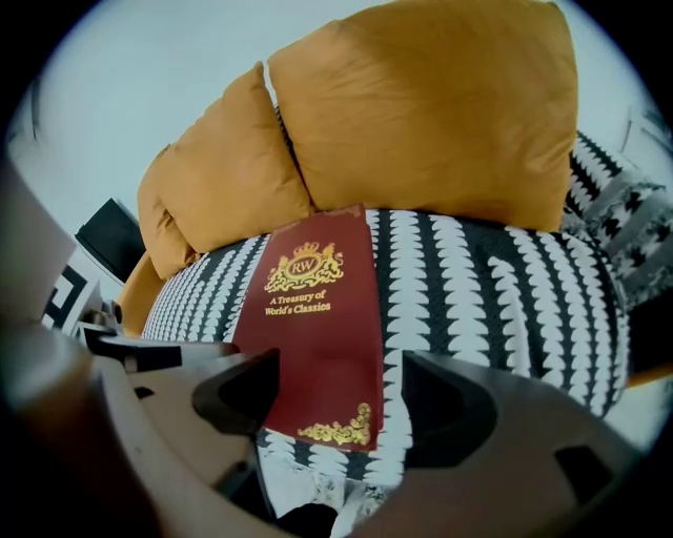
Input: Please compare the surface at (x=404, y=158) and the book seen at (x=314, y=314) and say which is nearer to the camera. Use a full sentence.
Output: Looking at the surface at (x=404, y=158) and the book seen at (x=314, y=314), what sits nearer the lens is the book seen at (x=314, y=314).
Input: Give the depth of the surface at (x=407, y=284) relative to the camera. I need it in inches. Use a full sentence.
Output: Relative to the camera, the surface at (x=407, y=284) sits at a depth of 7 in.
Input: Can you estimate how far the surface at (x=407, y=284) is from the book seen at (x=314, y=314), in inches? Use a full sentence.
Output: Taking depth into account, the book seen at (x=314, y=314) and the surface at (x=407, y=284) are 5 in apart.
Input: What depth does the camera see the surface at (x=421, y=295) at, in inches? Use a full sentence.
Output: Measured from the camera, the surface at (x=421, y=295) is 7 in away.
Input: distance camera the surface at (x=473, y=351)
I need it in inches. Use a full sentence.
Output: Relative to the camera, the surface at (x=473, y=351) sits at a depth of 5 in.
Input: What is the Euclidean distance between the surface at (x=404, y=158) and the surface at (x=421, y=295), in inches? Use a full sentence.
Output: The real-world distance between the surface at (x=404, y=158) and the surface at (x=421, y=295) is approximately 7 in.
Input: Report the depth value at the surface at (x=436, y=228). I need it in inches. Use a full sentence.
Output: Along the camera's viewing axis, the surface at (x=436, y=228) is 8 in out.
